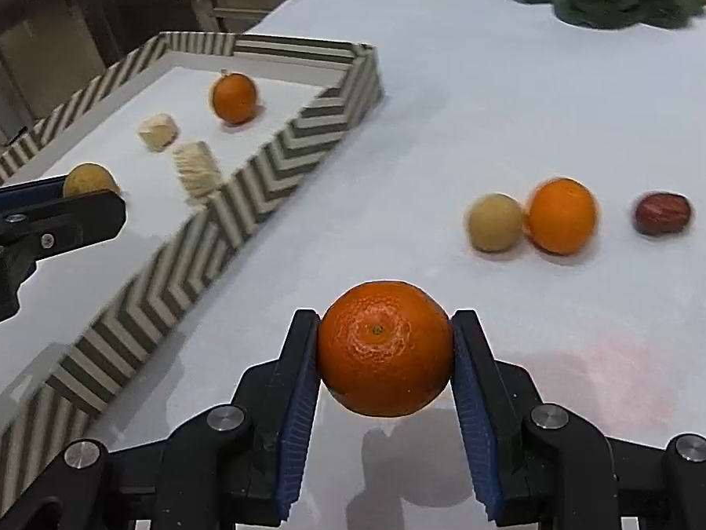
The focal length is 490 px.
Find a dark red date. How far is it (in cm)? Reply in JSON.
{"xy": [663, 213], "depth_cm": 18.4}
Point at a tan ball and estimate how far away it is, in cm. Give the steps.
Position in the image: (496, 224)
Endpoints: (494, 193), (494, 254)
Span in the image = 254 − 193 = 61 px
Real span ≈ 2.5 cm
Distance from the camera = focal length × real span / span in the image = 490 × 2.5 / 61 = 20.1 cm
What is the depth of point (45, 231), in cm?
13.2
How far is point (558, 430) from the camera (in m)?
0.072
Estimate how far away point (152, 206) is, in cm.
26.3
